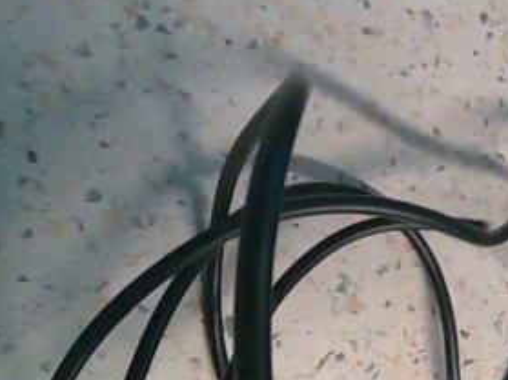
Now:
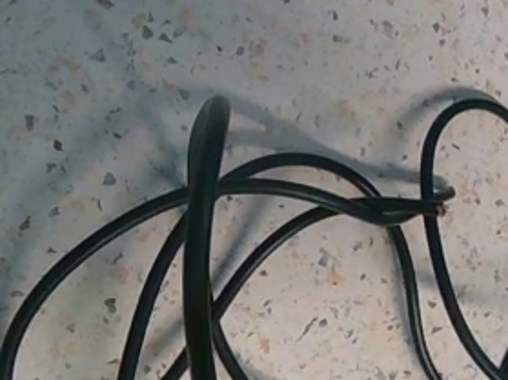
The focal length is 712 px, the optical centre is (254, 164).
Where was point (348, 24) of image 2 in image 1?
[381, 14]
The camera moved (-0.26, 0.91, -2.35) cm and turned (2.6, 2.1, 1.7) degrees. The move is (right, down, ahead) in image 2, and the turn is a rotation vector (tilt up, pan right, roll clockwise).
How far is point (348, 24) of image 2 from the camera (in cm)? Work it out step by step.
Match in image 1: (381, 14)
Lens distortion: small
With the camera's turn undone = (381, 14) rotated by (-2.6, -2.1, -1.7) degrees = (349, 45)
Disparity in y = 45 − 24 = 21 px
Pixels from centre = 45 − 164 = -119 px
Depth = (focal length × move down − pixels from centre × move ahead) / disparity = (712 × 0.91 − (-119) × (-2.35)) / 21 = (647.92 − 279.65) / 21 = 368.27 / 21 = 17.5 cm
